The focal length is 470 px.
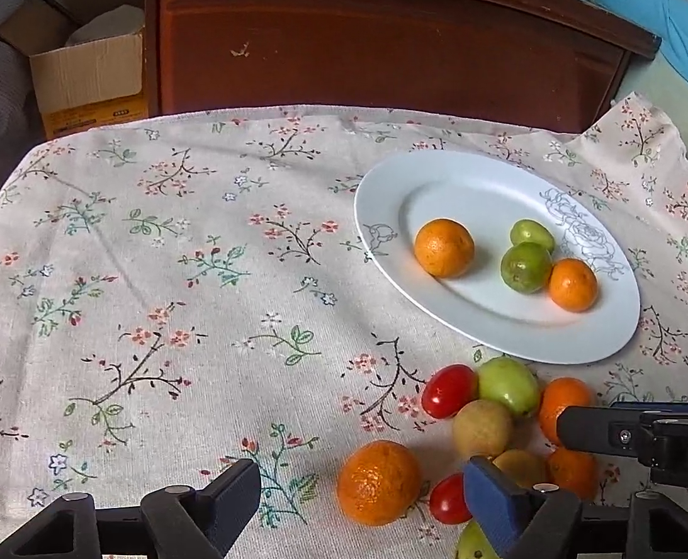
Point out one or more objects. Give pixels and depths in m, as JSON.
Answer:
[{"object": "white plate", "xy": [466, 310], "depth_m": 0.245}, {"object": "dark wooden cabinet", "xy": [366, 45], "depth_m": 0.349}, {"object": "mandarin", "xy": [378, 483], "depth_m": 0.153}, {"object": "cardboard box", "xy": [82, 77], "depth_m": 0.401}]

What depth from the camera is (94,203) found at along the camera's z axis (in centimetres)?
28.5

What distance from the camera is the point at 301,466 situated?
0.179 metres

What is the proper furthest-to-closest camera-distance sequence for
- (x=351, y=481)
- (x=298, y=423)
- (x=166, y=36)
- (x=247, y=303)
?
(x=166, y=36) → (x=247, y=303) → (x=298, y=423) → (x=351, y=481)

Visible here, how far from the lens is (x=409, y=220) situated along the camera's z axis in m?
0.300

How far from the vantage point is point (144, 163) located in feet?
1.059

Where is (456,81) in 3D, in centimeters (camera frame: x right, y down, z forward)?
(9.8, -18.2, 39.1)

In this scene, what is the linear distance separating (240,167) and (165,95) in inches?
4.02

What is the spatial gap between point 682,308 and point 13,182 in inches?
20.61

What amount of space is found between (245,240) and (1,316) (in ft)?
0.489

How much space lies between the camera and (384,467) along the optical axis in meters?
0.157

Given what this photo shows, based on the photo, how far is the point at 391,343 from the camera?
23.4 cm

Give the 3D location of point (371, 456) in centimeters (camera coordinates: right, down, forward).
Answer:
(1.0, 6.3, 16.1)

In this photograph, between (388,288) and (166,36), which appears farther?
(166,36)

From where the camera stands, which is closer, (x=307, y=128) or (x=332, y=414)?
(x=332, y=414)

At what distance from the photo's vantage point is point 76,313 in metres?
0.218

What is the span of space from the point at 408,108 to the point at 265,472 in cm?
33.8

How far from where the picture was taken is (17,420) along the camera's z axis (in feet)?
0.554
